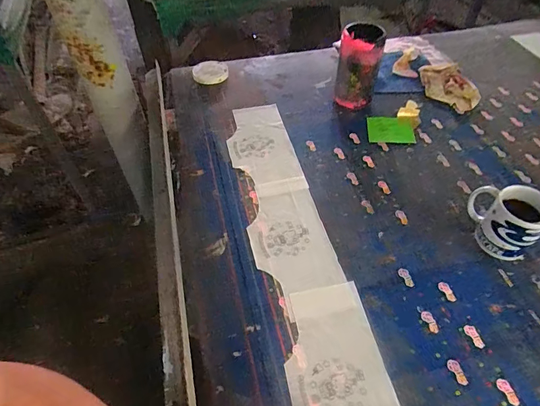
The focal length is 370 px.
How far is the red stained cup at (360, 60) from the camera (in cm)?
85.8
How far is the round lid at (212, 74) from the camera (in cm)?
99.2
